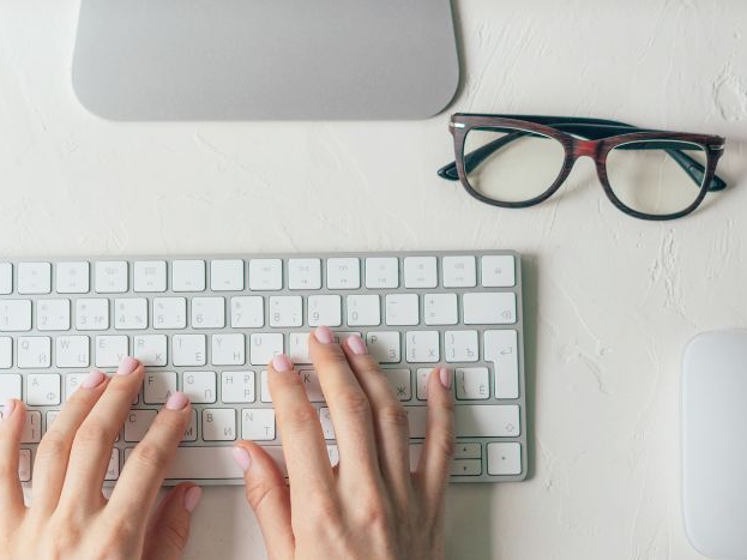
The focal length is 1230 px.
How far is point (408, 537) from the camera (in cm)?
59.7
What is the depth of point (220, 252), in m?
0.619
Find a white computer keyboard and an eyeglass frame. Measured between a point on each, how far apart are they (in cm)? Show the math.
White computer keyboard: at (235, 347), depth ≈ 60.8 cm
Eyeglass frame: at (579, 148), depth ≈ 60.8 cm
Offset across the image ≈ 19.6 cm
Depth offset = 60.8 - 60.8 = 0.0 cm
Total distance = sqrt(offset across the image^2 + depth offset^2) = sqrt(19.6^2 + 0.0^2) = 19.6 cm
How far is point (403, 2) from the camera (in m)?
0.616
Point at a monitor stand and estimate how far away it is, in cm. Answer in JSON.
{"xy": [265, 53], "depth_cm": 61.1}
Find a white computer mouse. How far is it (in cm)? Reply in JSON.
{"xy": [739, 445], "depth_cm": 59.3}
